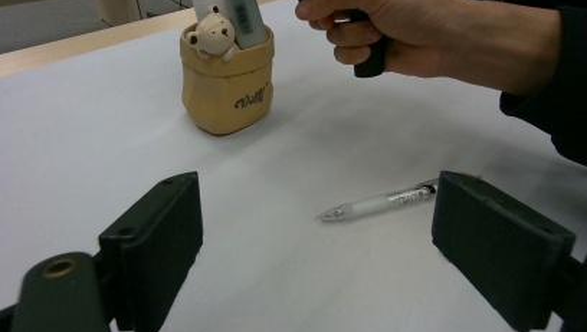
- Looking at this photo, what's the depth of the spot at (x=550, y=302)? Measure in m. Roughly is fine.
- approx. 0.07 meters
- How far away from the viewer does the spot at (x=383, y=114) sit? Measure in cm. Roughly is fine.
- approx. 33 centimeters
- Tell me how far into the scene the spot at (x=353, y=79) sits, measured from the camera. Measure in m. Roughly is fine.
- approx. 0.37 meters
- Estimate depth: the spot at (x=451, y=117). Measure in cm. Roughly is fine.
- approx. 34 centimeters
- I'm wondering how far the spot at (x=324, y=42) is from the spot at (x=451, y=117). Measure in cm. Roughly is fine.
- approx. 20 centimeters
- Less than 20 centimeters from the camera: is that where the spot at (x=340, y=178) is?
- no
